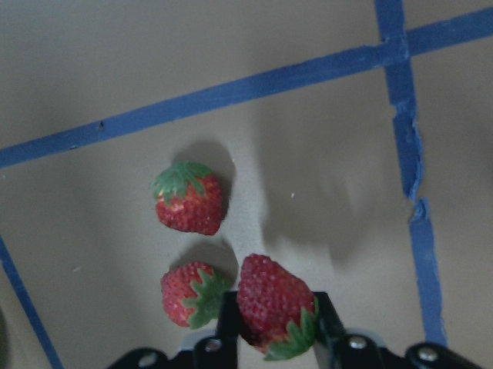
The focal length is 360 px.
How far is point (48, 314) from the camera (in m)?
0.228
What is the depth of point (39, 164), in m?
0.194
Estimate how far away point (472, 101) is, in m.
0.139
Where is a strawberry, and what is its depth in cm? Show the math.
Position in the image: (187, 188)
Opposite edges: (186, 161), (186, 231)
Span in the image = 231 - 161 = 70 px
Actual span ≈ 3.1 cm
Depth = focal length × actual span / span in the image = 360 × 3.1 / 70 = 15.9 cm
